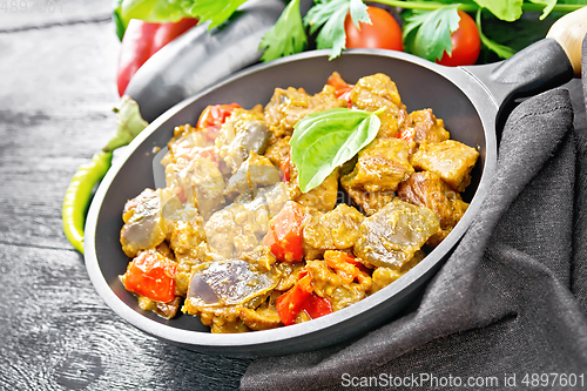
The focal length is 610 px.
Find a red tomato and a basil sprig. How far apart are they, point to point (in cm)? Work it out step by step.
Red tomato: pixel (375, 32), depth ≈ 43.3 cm
Basil sprig: pixel (330, 142), depth ≈ 33.6 cm
Difference across the image ≈ 9.5 cm
Depth difference = 43.3 - 33.6 = 9.7 cm
Total distance = √(difference across the image² + depth difference²) = √(9.5² + 9.7²) = 13.6 cm
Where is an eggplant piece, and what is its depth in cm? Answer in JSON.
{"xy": [227, 284], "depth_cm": 31.9}
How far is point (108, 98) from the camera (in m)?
0.527
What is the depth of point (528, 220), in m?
0.304
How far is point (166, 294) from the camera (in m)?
0.334
